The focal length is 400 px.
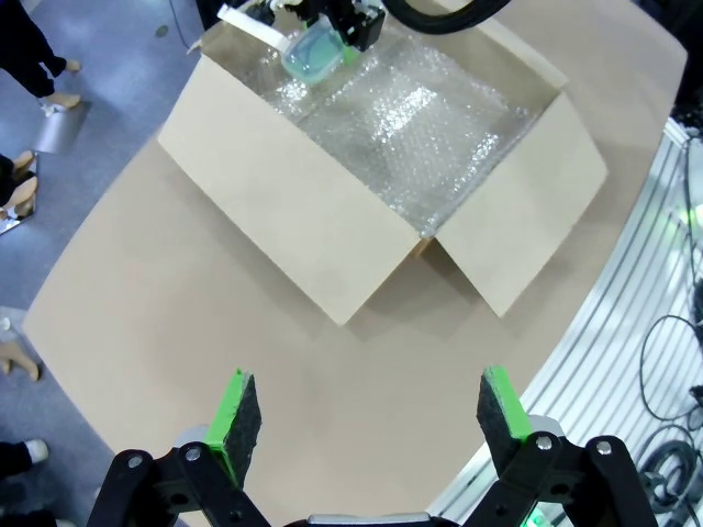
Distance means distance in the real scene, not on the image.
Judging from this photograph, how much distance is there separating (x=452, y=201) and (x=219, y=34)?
35.8cm

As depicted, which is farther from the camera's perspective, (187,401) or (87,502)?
(87,502)

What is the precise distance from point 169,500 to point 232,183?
14.89 inches

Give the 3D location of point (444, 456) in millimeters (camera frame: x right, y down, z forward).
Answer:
(109, 219, 423)

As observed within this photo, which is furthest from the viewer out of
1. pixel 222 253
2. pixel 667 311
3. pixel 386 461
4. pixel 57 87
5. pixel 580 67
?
pixel 57 87

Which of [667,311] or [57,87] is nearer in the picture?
[667,311]

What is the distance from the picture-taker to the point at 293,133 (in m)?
0.384

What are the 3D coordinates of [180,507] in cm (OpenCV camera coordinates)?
(-4.7, 6.6, 9.0)

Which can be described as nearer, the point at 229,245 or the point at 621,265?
the point at 229,245

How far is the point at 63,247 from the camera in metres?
1.430

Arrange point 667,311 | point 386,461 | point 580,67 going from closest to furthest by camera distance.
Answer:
1. point 386,461
2. point 580,67
3. point 667,311

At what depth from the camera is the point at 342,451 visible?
16.84 inches

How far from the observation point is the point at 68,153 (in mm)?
1517

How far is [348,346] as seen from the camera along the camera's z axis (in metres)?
0.449

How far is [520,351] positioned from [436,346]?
0.343 ft

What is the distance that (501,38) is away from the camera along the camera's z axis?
1.342 ft

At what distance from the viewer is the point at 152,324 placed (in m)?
0.457

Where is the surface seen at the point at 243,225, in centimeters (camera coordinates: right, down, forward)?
(-11.8, -4.8, 42.5)

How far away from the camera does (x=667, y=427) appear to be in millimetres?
538

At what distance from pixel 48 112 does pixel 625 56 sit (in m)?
2.379

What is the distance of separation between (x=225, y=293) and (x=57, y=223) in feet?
5.103

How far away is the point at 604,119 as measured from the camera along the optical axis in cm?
49.2

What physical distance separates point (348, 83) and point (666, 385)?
2.480ft
